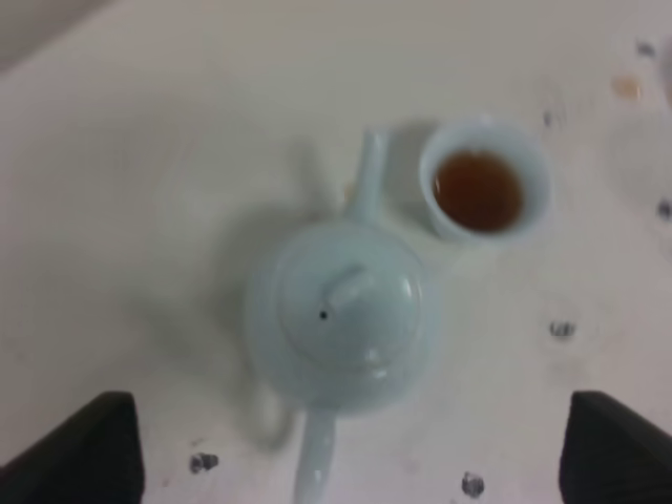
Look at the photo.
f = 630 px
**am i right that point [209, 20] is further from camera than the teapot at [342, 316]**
Yes.

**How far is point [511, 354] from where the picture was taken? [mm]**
Around 288 millimetres.

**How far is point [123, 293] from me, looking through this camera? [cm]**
Around 27.5 centimetres.

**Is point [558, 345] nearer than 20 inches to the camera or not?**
Yes.

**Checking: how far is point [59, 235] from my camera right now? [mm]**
Around 280 millimetres.

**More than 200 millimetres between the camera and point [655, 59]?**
Yes.

